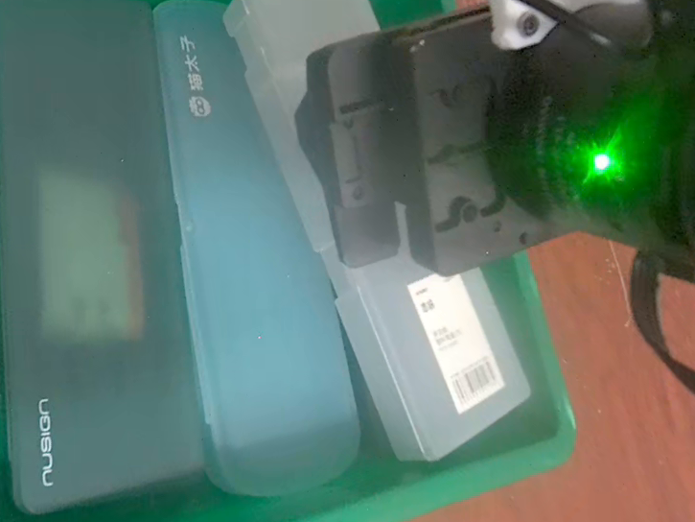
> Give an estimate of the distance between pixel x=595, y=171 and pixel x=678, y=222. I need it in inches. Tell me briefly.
That's roughly 0.9 inches.
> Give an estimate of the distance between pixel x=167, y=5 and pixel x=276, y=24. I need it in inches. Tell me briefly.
That's roughly 2.1 inches.
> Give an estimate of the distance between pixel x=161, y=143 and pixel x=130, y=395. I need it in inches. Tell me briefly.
That's roughly 4.0 inches.
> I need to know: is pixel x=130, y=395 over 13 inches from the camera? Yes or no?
No.
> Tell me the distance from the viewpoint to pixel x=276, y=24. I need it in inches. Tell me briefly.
Approximately 11.4 inches.
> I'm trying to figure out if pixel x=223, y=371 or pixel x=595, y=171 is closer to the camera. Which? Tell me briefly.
Pixel x=595, y=171, I think.
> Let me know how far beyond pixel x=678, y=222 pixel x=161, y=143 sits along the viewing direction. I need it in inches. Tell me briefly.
About 4.1 inches further away.
